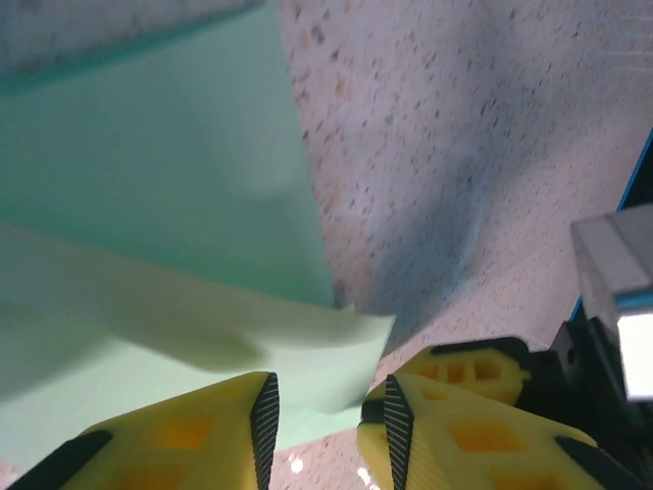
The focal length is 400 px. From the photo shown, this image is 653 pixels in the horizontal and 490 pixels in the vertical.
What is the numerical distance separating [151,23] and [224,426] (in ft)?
0.241

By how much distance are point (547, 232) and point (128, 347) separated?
0.306 metres

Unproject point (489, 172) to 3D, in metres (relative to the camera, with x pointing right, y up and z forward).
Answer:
(0.081, 0.036, 0.196)

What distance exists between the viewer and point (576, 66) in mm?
222

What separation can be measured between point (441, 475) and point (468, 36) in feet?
0.471

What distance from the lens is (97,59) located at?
0.232 feet

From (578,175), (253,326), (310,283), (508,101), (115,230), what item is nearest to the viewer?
(115,230)

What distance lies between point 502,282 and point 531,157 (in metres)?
0.093

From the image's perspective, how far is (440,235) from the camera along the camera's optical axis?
186 mm

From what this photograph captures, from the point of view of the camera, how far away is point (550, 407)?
0.144 m

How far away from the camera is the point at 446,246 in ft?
0.639

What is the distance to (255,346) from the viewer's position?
0.383ft

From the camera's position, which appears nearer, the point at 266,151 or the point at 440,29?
the point at 266,151

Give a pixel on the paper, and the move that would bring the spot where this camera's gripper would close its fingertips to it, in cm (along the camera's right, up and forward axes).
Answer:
[154, 204], offset (-4.0, 4.3, -0.5)

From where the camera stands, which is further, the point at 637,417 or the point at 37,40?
the point at 637,417

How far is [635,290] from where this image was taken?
0.310 feet

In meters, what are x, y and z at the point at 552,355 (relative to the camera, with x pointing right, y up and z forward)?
(0.089, -0.044, 0.155)

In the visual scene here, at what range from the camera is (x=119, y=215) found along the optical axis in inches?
3.30
